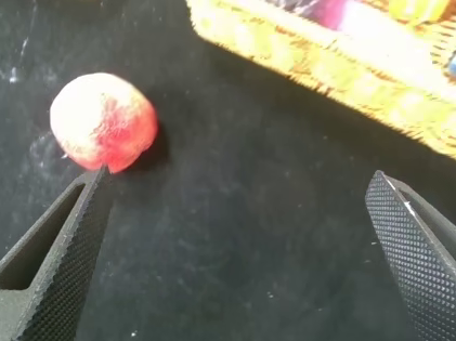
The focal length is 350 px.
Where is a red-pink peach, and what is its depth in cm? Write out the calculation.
Pixel: (103, 122)
Endpoints: (65, 85), (138, 158)
Size in the image = sqrt((138 - 65)^2 + (158 - 85)^2) = 103 px
True size ≈ 6.9 cm
Distance = focal length * true size / size in the image = 350 * 6.9 / 103 = 23.4 cm
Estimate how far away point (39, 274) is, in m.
0.08
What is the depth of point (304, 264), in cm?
23.8
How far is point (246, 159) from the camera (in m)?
0.26
